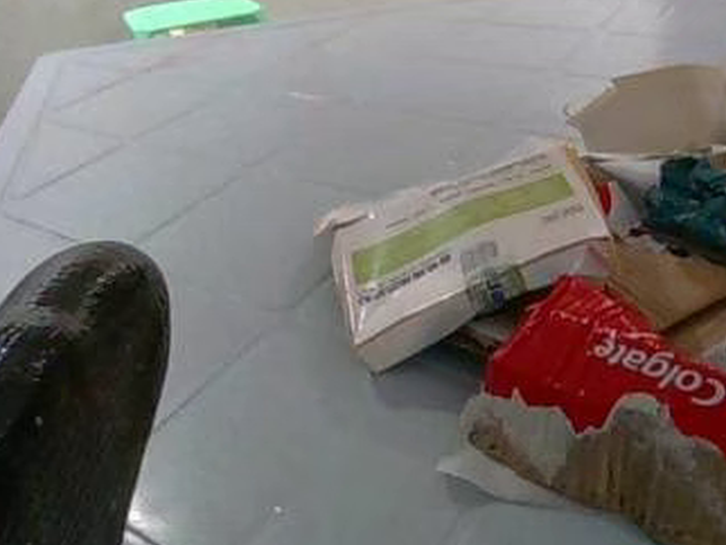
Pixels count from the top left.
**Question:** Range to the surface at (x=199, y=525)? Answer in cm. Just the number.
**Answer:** 25.8

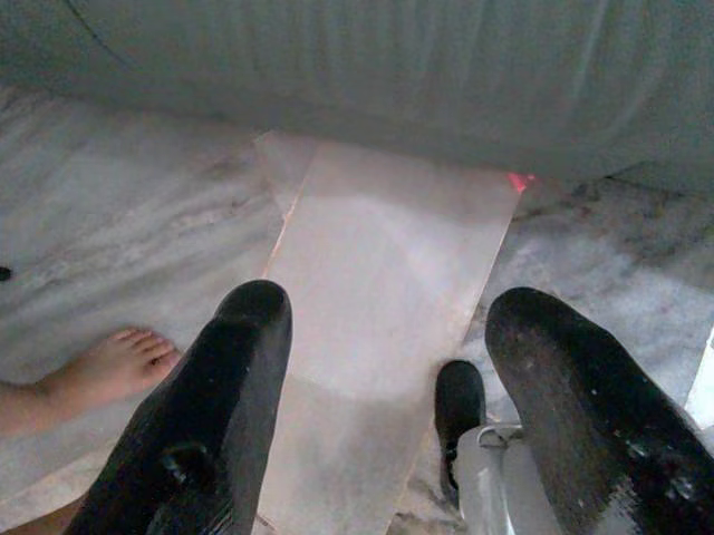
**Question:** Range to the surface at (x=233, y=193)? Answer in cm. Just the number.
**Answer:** 70.4

